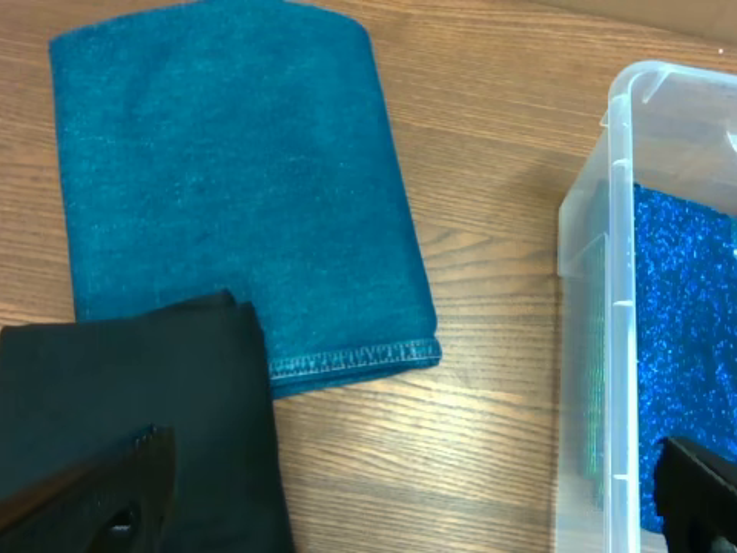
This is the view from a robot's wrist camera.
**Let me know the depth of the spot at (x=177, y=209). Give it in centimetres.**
I'd say 34.1 cm.

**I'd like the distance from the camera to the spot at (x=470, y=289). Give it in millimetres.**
It's roughly 375 mm from the lens.

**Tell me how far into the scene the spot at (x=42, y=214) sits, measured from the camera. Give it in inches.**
15.4 in or so.

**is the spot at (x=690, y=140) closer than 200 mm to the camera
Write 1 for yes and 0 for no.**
0

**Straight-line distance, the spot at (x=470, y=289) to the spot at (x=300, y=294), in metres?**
Around 0.132 m, point to point.

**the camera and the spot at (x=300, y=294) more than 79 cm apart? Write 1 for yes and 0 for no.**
0

